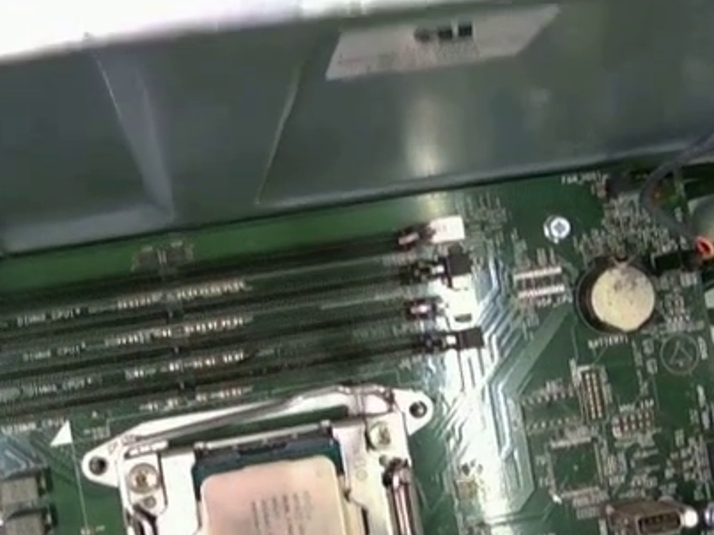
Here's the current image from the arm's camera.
the cpu cover observed depth - 0.195 metres.
the coin battery observed depth - 0.208 metres.
the coin battery est. width - 0.024 metres.
